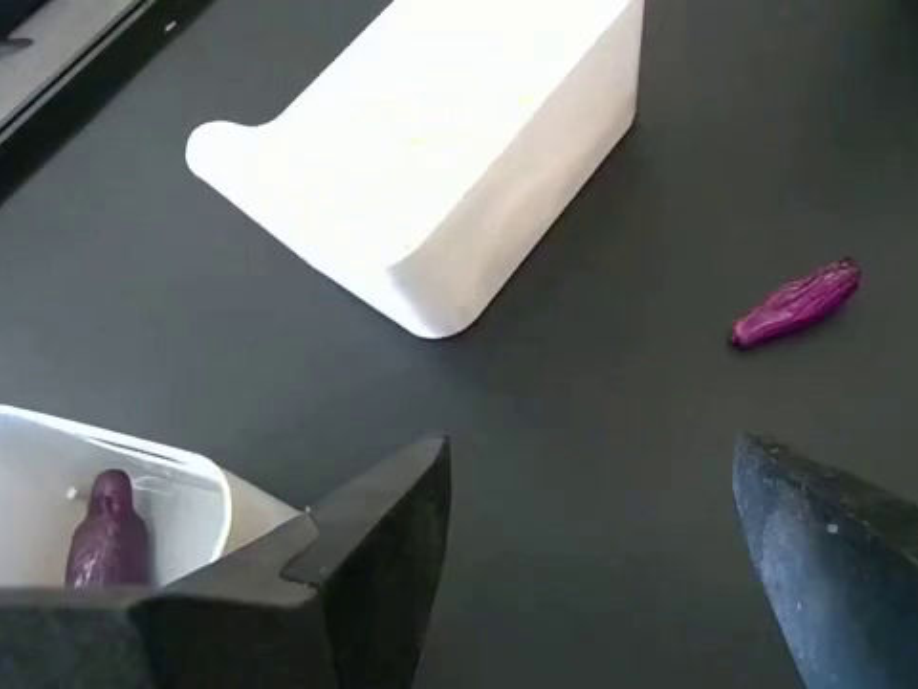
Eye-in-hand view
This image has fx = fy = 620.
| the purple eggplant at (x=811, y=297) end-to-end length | 6 cm |
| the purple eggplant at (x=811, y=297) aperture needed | 2 cm |
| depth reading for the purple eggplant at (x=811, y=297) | 26 cm |
